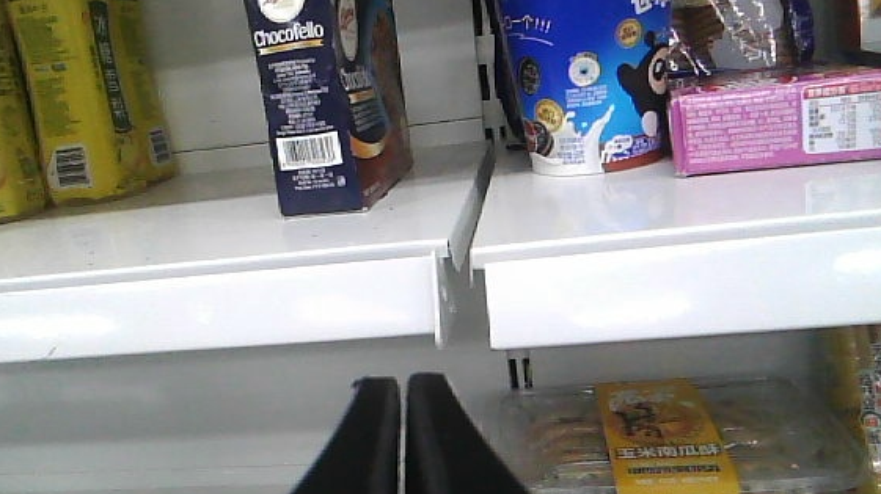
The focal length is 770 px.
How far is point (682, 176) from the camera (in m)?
0.340
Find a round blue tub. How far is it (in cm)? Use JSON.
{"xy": [586, 54], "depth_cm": 36.2}
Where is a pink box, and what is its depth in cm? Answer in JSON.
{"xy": [782, 119], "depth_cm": 32.2}
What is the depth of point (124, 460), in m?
0.756
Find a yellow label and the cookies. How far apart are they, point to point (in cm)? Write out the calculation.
Yellow label: pixel (666, 491), depth ≈ 48.4 cm
Cookies: pixel (318, 83), depth ≈ 35.1 cm
Offset across the image ≈ 30.4 cm
Depth offset = 48.4 - 35.1 = 13.3 cm
Straight-line distance = √(offset across the image² + depth offset²) = √(30.4² + 13.3²) = 33.2 cm
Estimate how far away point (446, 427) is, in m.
0.097
